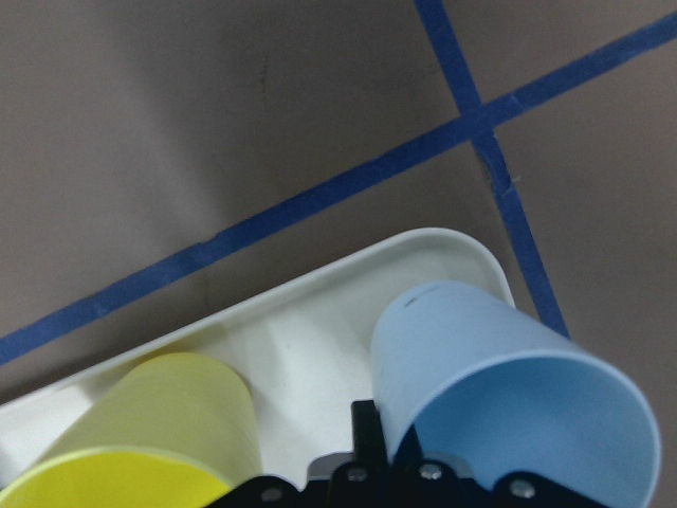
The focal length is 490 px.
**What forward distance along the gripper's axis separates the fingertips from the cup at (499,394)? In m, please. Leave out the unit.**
0.030

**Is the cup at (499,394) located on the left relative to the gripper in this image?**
No

